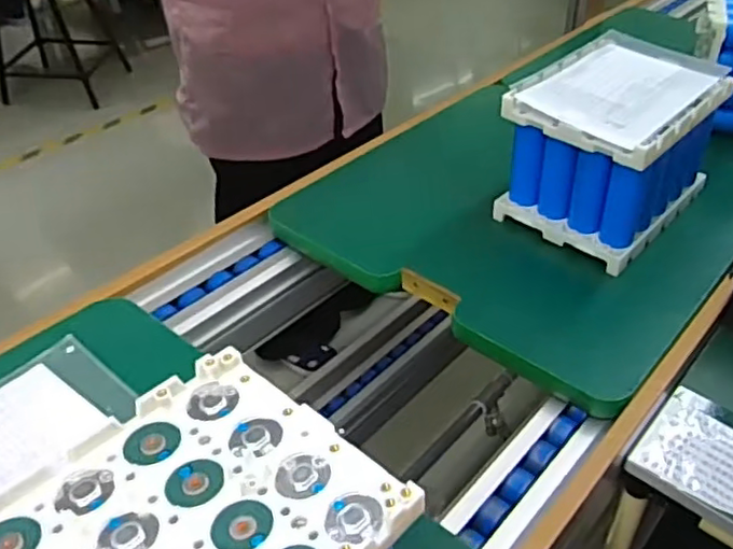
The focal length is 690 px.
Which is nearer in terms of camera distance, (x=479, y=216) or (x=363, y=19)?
(x=479, y=216)

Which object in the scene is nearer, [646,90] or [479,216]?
[646,90]

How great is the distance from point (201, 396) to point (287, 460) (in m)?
0.080

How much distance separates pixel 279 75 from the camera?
130.6cm

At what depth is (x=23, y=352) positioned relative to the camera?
0.727 m

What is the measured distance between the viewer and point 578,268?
791mm

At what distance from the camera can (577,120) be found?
0.720 m

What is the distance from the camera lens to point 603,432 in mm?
622

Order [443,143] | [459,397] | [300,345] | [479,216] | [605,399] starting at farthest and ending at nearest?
[300,345], [459,397], [443,143], [479,216], [605,399]

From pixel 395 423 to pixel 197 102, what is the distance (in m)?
0.703

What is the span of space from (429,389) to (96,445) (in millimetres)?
875

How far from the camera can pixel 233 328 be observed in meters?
0.849

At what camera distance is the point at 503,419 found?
1.275 metres

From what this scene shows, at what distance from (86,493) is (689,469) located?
497 millimetres

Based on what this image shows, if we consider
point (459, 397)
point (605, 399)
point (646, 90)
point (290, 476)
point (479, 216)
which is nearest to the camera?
point (290, 476)

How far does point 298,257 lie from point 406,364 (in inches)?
17.11

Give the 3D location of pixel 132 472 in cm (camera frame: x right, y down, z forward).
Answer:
(-13.3, 11.5, 42.0)

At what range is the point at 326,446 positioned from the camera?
423 mm

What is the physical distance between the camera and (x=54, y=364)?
69.7 cm

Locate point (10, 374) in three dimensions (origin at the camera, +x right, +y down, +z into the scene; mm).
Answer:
(-328, 94, 700)

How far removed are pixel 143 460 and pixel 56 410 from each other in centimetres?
26.7

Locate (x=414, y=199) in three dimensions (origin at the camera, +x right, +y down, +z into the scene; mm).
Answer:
(66, -98, 913)

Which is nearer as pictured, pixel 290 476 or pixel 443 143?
pixel 290 476
